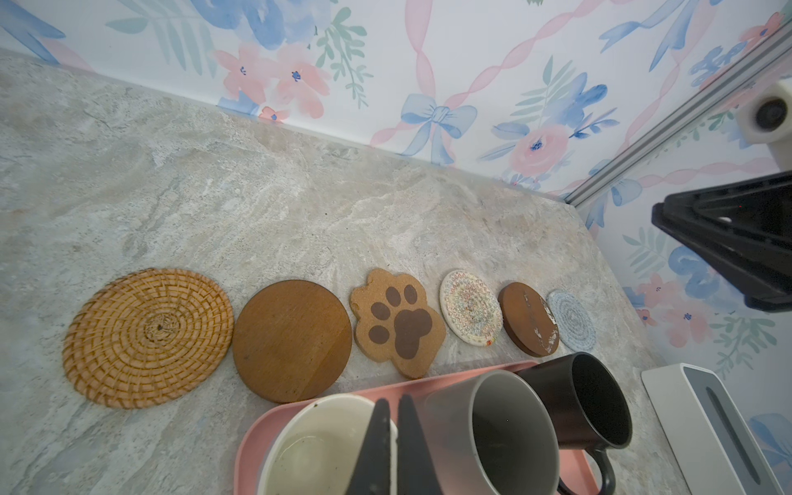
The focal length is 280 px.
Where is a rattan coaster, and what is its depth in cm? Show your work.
Position in the image: (147, 344)
Opposite edges: (127, 275), (168, 400)
Span in the image = √((168 - 127)² + (400 - 275)²) = 132 px
Physical span ≈ 10.5 cm
Distance from the camera = focal length × physical span / span in the image = 280 × 10.5 / 132 = 22.3 cm
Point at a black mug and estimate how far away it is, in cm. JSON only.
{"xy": [565, 389], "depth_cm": 27.0}
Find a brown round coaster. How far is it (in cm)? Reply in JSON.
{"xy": [293, 331], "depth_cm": 26.7}
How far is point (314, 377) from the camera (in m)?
0.26
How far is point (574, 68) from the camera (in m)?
0.47
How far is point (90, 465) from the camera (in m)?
0.18
